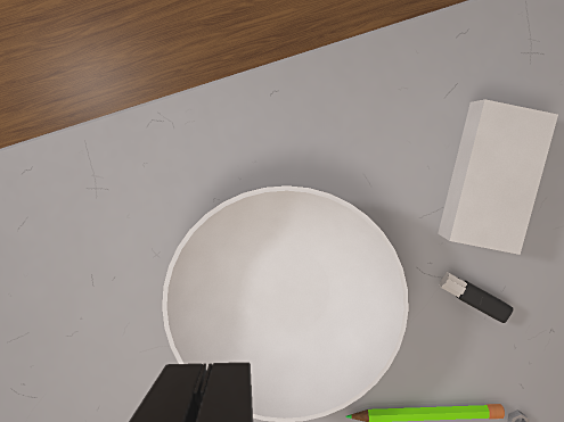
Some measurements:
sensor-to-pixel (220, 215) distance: 13.1 inches
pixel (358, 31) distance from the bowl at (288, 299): 33.7 inches
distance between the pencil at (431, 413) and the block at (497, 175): 7.1 inches
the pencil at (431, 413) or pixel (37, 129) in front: the pencil at (431, 413)
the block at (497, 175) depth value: 13.2 inches
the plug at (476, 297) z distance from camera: 14.2 inches
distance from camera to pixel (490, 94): 14.0 inches
